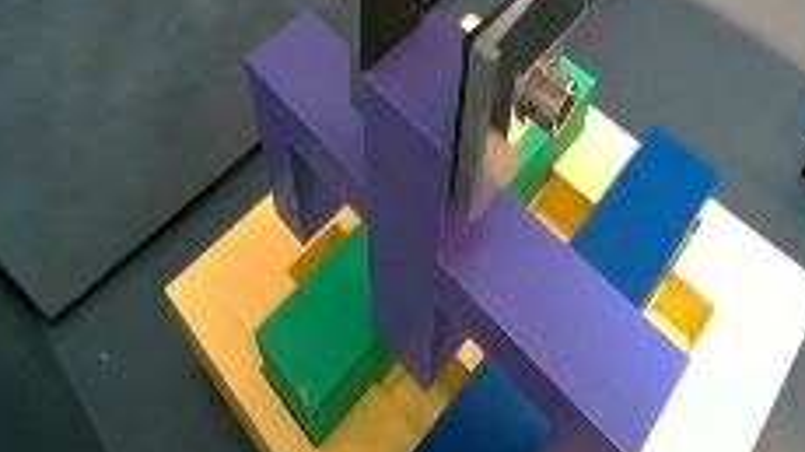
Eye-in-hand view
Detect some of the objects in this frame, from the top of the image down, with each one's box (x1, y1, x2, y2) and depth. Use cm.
- green block: [511, 56, 595, 203], 27.3 cm
- blue block: [570, 130, 718, 305], 25.1 cm
- green block: [256, 228, 396, 445], 21.8 cm

